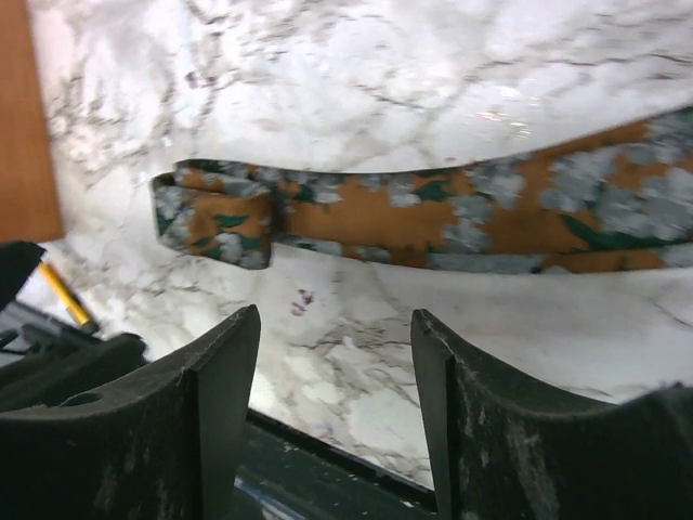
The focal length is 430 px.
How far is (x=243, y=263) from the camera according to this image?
0.19 m

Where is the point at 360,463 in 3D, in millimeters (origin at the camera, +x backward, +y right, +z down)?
(-244, 6, 115)

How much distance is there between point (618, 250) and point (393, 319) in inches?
3.90

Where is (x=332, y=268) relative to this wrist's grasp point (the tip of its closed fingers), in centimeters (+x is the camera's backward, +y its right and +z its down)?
(-6.5, -0.3, -1.7)

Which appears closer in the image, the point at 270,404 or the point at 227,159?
the point at 227,159

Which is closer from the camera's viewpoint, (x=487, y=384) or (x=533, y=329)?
(x=487, y=384)

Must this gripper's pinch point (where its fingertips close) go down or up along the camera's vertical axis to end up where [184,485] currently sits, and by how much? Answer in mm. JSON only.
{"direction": "down", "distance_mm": 25}

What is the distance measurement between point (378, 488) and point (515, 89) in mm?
215

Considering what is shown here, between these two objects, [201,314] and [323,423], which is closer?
[323,423]

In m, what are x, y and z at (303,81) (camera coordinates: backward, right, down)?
(-0.193, -0.021, -0.083)

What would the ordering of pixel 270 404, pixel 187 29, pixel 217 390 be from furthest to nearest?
pixel 270 404 → pixel 187 29 → pixel 217 390

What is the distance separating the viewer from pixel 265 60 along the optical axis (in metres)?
0.20

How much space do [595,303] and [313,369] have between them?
0.15 metres

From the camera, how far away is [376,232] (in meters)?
0.18

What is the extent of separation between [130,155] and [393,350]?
0.22 metres

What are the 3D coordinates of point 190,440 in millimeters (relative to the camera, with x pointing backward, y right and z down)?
(-87, -33, 36)

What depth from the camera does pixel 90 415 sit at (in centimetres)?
5.9

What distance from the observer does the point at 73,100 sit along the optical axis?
1.015 feet

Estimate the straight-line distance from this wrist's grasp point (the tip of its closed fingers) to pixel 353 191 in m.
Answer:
0.06

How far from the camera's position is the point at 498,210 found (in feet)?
0.47

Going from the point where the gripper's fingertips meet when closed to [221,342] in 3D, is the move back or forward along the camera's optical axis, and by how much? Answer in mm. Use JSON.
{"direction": "back", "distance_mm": 39}

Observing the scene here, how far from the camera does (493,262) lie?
6.25 inches

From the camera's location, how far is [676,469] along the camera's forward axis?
33 millimetres

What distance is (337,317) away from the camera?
0.22m

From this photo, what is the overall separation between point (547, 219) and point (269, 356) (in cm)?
18.5

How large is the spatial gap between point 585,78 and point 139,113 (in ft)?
0.83

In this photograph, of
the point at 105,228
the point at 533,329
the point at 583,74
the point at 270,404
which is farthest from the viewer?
the point at 105,228
